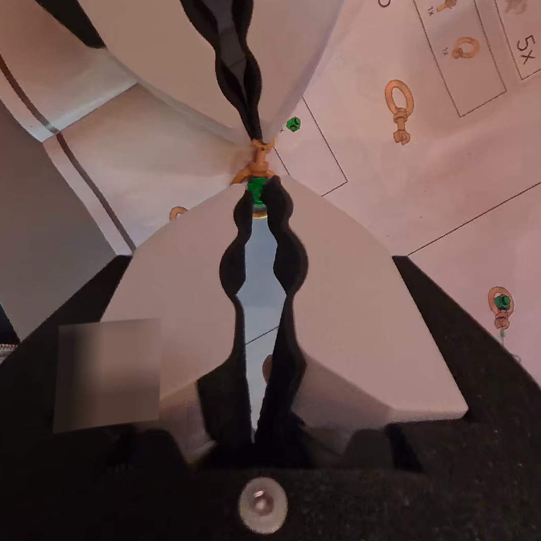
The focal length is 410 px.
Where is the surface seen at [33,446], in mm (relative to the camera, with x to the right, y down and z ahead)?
(-34, 24, 62)

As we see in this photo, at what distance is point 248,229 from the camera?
11.9cm

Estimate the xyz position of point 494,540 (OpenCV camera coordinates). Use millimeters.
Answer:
(25, 29, 51)

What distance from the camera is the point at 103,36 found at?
0.289 ft

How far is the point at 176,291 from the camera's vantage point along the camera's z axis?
0.280ft

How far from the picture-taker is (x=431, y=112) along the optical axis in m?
0.14

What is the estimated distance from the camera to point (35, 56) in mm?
130

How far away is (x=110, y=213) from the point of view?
0.15m

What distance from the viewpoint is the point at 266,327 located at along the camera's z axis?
0.535 feet

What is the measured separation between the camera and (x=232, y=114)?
4.46 inches

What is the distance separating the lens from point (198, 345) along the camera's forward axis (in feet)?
0.25
